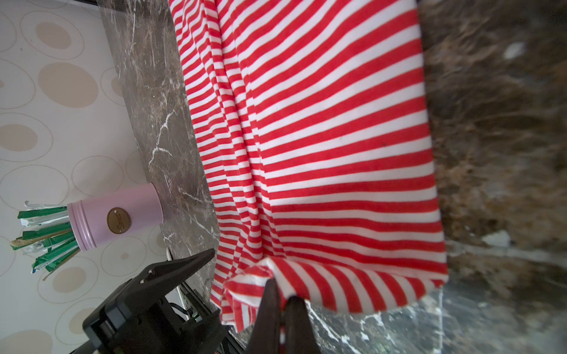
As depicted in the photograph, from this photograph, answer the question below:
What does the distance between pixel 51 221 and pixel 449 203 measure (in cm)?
58.7

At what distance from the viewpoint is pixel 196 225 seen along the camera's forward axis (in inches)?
12.63

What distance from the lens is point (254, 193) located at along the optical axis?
6.39 inches

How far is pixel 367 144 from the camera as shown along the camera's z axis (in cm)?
8.9

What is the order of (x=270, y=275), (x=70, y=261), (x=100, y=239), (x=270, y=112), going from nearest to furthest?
1. (x=270, y=275)
2. (x=270, y=112)
3. (x=100, y=239)
4. (x=70, y=261)

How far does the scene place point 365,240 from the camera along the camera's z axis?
0.099 m

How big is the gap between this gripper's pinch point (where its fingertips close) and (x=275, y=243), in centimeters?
5.7

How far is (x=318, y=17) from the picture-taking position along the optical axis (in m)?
0.093

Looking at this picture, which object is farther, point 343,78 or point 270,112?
point 270,112

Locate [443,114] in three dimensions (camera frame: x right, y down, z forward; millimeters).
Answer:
(60, -21, 74)

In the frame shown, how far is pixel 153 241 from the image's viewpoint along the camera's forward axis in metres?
0.619

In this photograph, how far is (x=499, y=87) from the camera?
2.48 inches

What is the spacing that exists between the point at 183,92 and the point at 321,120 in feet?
0.683

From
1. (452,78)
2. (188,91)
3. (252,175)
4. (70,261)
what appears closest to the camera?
(452,78)

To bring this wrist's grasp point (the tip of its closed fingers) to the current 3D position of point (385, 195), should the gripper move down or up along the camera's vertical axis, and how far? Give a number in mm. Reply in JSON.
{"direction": "up", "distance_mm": 42}

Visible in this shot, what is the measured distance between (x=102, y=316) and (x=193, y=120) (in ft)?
0.585

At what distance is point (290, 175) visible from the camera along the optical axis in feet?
0.402

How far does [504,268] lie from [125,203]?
22.81 inches

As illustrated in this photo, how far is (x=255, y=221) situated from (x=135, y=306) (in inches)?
4.81

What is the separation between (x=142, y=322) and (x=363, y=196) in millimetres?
215

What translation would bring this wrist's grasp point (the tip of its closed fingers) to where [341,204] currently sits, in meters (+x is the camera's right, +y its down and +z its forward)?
(0.031, -0.036, 0.010)

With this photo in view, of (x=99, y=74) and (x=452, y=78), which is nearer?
(x=452, y=78)

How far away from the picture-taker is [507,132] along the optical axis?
0.209ft

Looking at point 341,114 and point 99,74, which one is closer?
point 341,114

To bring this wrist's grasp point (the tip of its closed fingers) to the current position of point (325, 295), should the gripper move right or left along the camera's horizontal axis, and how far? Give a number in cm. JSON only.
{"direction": "right", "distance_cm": 1.8}

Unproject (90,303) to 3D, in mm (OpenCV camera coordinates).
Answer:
(-510, 316, 521)

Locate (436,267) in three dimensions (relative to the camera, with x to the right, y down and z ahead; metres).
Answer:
(0.062, 0.035, 0.082)
